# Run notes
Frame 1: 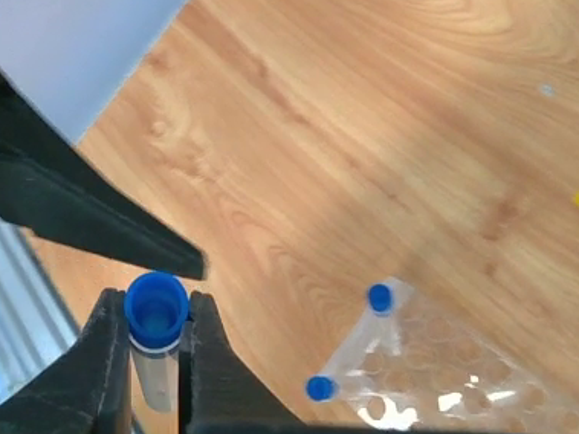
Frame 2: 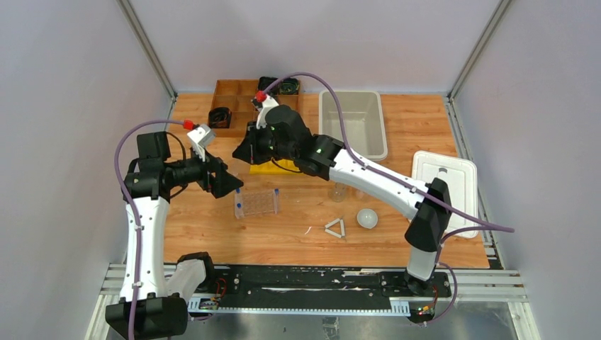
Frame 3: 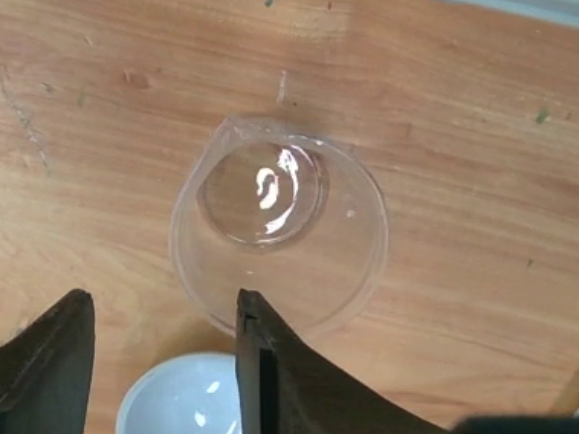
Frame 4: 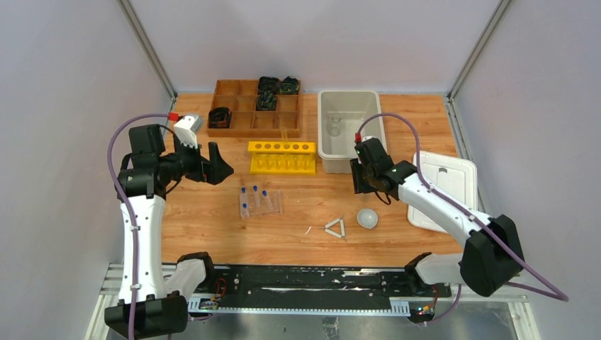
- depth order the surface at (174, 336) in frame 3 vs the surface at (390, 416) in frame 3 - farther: the surface at (174, 336) in frame 3
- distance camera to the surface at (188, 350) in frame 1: 103 millimetres
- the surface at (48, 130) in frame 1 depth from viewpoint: 179 millimetres
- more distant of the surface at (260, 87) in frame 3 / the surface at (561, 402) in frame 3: the surface at (561, 402) in frame 3
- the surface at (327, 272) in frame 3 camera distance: 250 millimetres
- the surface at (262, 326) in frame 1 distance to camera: 461 millimetres
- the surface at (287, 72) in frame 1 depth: 498 millimetres
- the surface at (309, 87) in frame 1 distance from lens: 487 millimetres
